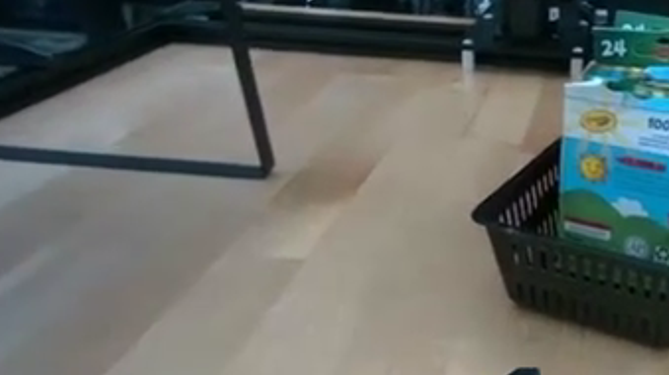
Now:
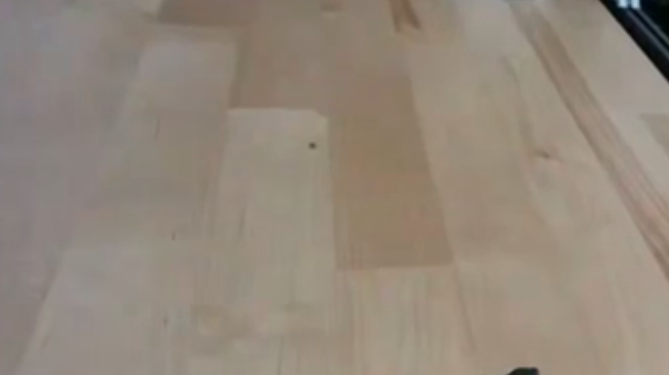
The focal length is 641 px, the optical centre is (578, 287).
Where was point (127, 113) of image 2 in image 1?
hidden
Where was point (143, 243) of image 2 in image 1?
[508, 340]
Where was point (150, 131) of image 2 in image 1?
hidden
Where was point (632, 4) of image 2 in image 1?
out of view
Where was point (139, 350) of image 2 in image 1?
out of view
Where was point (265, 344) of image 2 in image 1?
out of view
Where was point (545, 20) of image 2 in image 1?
out of view
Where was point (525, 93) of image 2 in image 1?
out of view
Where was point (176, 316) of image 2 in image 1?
out of view
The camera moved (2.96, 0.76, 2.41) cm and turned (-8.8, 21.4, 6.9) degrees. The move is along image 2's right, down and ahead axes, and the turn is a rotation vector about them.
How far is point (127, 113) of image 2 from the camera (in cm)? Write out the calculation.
Same point in image 1: hidden, so can't triangulate
Depth ≈ 30.9 cm
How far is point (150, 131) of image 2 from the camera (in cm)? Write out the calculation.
Same point in image 1: hidden, so can't triangulate
Depth ≈ 30.2 cm
